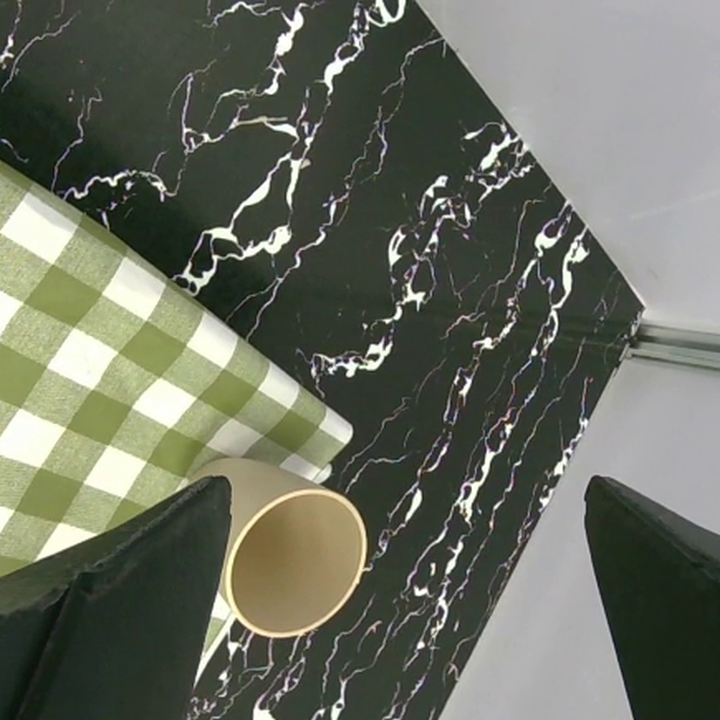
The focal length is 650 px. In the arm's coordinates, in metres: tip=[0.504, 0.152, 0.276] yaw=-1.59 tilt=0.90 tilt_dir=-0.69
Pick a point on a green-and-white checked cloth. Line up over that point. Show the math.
Green-and-white checked cloth: pixel (53, 388)
Where the gripper would land: (122, 367)
Offset right in the picture ≈ -0.034 m
Offset up in the picture ≈ -0.008 m
Picture right, in the arm's axes = (cos(yaw), sin(yaw)) = (cos(-1.59), sin(-1.59)) = (-0.019, -1.000)
Picture up, in the arm's axes = (-sin(yaw), cos(yaw)) = (1.000, -0.019)
Move = offset right * picture right + offset up * picture up = -0.034 * (-0.019, -1.000) + (-0.008) * (1.000, -0.019) = (-0.007, 0.034) m
Goal = tip + move = (0.504, 0.152) + (-0.007, 0.034) = (0.497, 0.186) m
Length of the move = sqrt((-0.007)^2 + 0.034^2) = 0.035 m
Lined up already (within 0.02 m)? 0.035 >= 0.02, so no
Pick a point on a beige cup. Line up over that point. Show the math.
Beige cup: pixel (297, 533)
Where the gripper would land: (122, 367)
Offset right in the picture ≈ 0.075 m
Offset up in the picture ≈ -0.101 m
Picture right, in the arm's axes = (cos(yaw), sin(yaw)) = (cos(-1.59), sin(-1.59)) = (-0.019, -1.000)
Picture up, in the arm's axes = (-sin(yaw), cos(yaw)) = (1.000, -0.019)
Move = offset right * picture right + offset up * picture up = 0.075 * (-0.019, -1.000) + (-0.101) * (1.000, -0.019) = (-0.102, -0.073) m
Goal = tip + move = (0.504, 0.152) + (-0.102, -0.073) = (0.402, 0.079) m
Length of the move = sqrt((-0.102)^2 + (-0.073)^2) = 0.125 m
Lined up already (within 0.02 m)? 0.125 >= 0.02, so no
